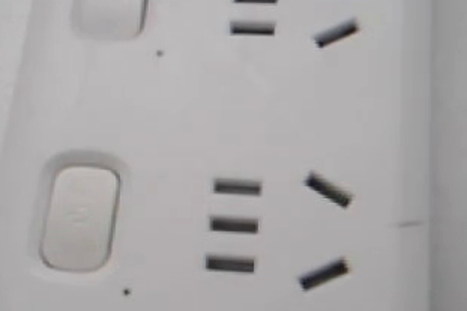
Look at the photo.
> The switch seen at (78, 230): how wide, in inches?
0.4in
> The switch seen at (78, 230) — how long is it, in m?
0.017m
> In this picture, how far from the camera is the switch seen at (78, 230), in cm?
11.7cm
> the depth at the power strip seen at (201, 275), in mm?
112mm
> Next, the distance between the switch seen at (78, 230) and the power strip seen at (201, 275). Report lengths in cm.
2.1cm
